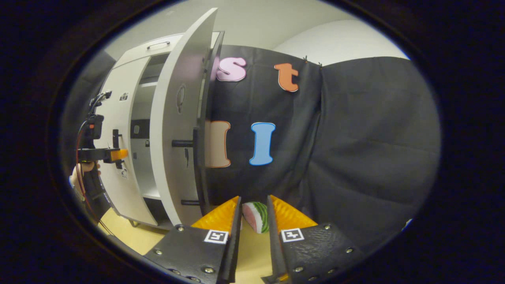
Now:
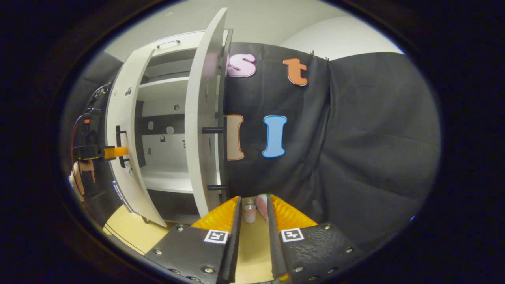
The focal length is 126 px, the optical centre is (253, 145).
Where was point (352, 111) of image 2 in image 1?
[343, 118]
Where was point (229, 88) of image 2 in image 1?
[216, 93]
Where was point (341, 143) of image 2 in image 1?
[331, 151]
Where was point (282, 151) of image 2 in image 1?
[270, 159]
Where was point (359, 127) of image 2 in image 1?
[350, 134]
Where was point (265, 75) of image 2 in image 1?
[255, 80]
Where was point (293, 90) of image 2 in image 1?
[283, 96]
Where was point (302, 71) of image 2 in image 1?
[293, 76]
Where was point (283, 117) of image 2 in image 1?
[271, 124]
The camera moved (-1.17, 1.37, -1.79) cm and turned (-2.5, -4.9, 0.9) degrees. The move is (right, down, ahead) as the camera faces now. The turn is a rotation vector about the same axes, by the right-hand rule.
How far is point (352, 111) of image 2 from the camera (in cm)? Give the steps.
In image 1: (343, 118)
Lens distortion: too large to triangulate
Depth: about 44.3 cm
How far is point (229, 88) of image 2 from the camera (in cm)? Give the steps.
In image 1: (216, 93)
Lens distortion: too large to triangulate
Depth: about 50.2 cm
